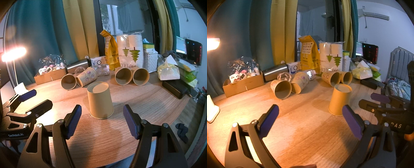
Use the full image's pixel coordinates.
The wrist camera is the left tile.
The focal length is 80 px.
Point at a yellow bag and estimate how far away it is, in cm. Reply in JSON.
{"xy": [111, 51], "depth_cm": 45.2}
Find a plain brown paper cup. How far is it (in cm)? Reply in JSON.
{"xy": [100, 101], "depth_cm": 17.3}
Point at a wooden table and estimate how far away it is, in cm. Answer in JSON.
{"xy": [148, 103], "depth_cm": 20.8}
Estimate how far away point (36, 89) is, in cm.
38.3
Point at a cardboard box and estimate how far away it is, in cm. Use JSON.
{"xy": [50, 75], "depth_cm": 45.1}
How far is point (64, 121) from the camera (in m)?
0.08
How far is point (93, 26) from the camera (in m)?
0.44
